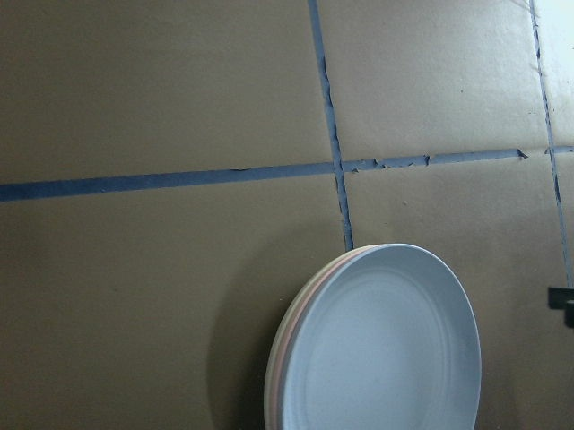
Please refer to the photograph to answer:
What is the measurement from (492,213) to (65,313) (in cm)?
45.7

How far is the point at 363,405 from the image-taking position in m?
0.353

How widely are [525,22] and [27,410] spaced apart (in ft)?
2.284

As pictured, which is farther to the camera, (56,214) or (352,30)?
(352,30)

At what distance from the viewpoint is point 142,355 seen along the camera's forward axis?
0.274 meters

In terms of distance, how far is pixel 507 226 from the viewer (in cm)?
51.3

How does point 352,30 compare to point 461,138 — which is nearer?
point 352,30

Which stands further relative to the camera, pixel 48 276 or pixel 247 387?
pixel 247 387

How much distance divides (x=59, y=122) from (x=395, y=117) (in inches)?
11.78

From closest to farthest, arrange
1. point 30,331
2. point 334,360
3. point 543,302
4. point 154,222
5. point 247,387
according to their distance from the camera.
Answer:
point 30,331 → point 154,222 → point 247,387 → point 334,360 → point 543,302

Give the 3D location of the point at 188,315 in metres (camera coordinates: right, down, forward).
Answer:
(-0.069, 0.069, 0.293)

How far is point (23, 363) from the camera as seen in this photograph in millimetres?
239

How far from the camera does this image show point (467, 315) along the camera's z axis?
0.396m

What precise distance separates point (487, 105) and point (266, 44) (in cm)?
30.9

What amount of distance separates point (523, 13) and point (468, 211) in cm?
31.5

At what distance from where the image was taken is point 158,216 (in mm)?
286

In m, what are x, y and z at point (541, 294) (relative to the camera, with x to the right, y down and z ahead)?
(0.333, 0.101, 0.545)

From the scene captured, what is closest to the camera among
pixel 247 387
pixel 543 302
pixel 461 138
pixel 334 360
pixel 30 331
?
pixel 30 331

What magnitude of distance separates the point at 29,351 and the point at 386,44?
0.396m

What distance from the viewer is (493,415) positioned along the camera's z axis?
47.2cm

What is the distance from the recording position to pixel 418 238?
0.426 m

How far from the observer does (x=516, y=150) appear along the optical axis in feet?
1.759

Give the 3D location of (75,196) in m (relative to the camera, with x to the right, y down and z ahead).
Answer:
(-0.132, -0.013, 0.260)
